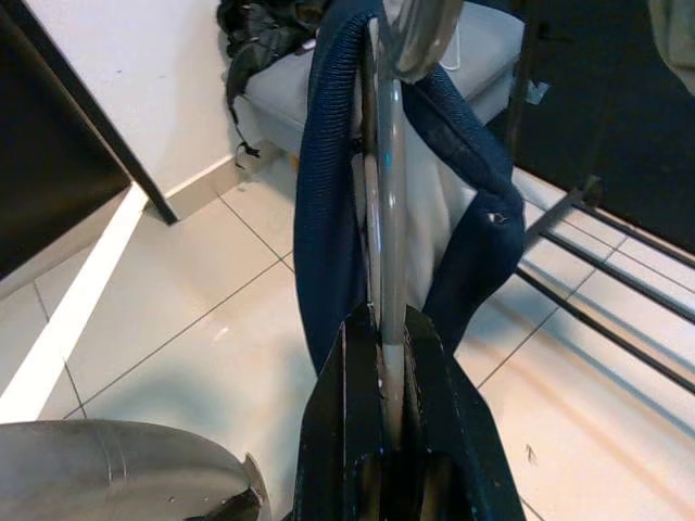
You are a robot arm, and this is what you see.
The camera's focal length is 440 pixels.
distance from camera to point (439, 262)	14.2 centimeters
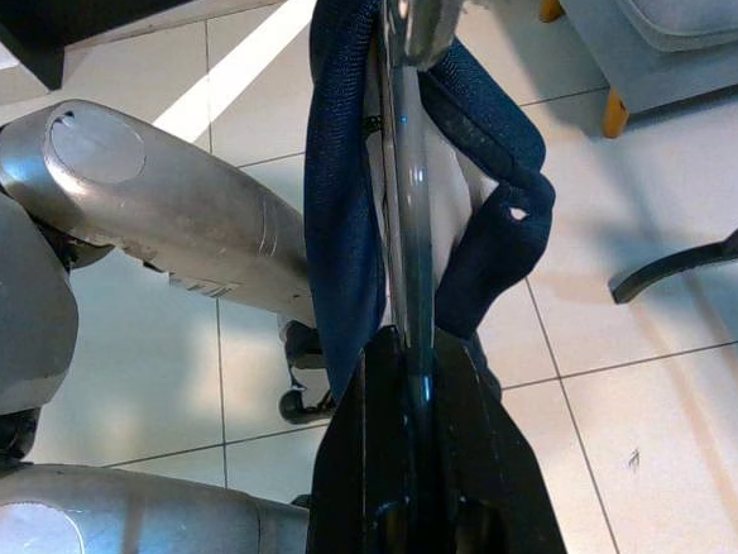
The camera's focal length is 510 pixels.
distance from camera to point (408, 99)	7.8 centimeters
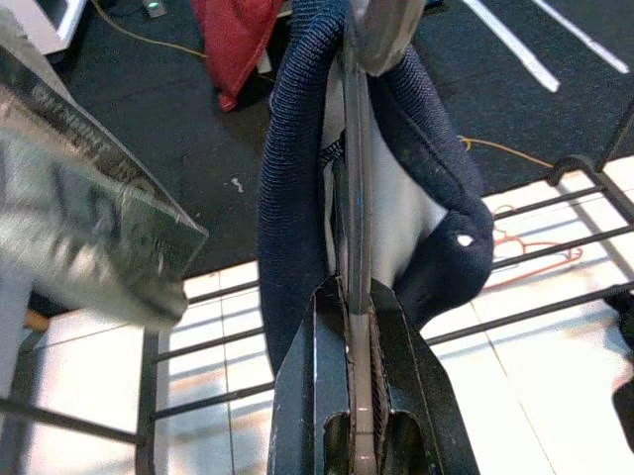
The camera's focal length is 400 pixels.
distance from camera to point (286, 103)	9.7 centimeters
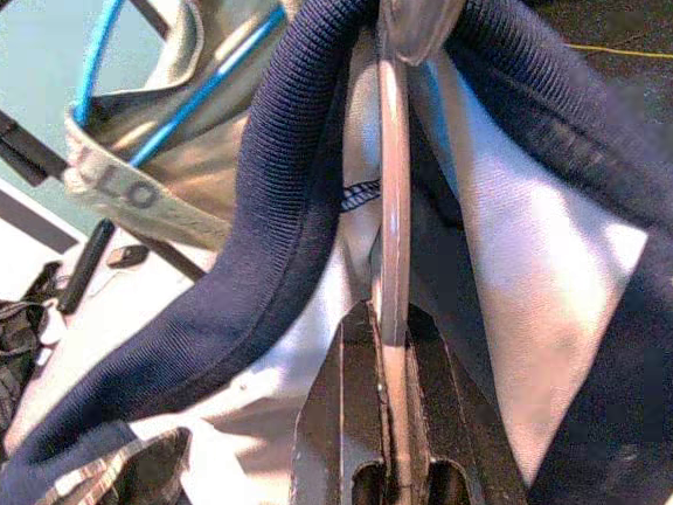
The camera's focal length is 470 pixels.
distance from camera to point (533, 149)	10.2 centimeters
